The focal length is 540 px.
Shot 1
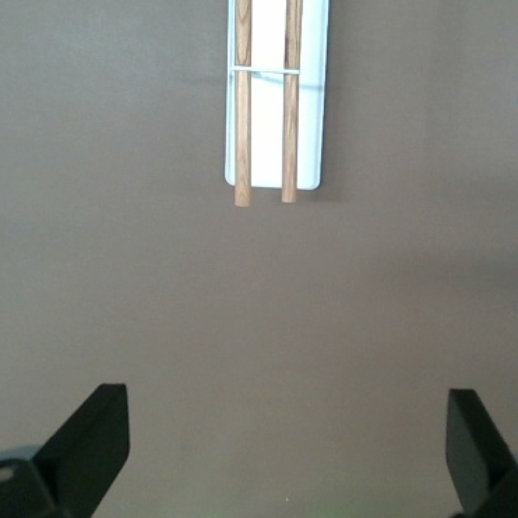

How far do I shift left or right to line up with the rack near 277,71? 1.2 inches left, more or less.
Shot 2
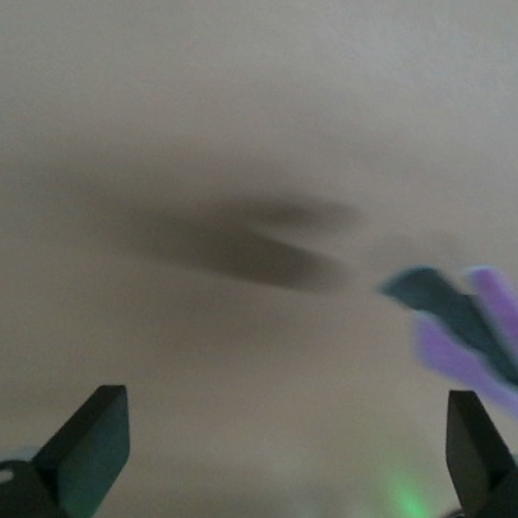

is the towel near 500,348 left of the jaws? no
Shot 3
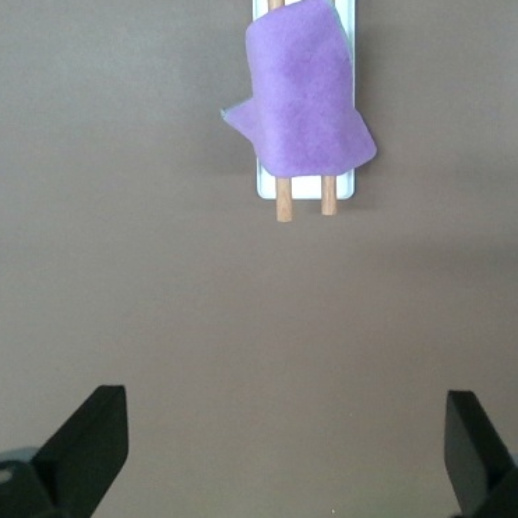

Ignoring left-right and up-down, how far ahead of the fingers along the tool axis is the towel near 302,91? About 11.7 inches along the axis.
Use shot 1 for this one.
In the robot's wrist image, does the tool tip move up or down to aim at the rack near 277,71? It's up.
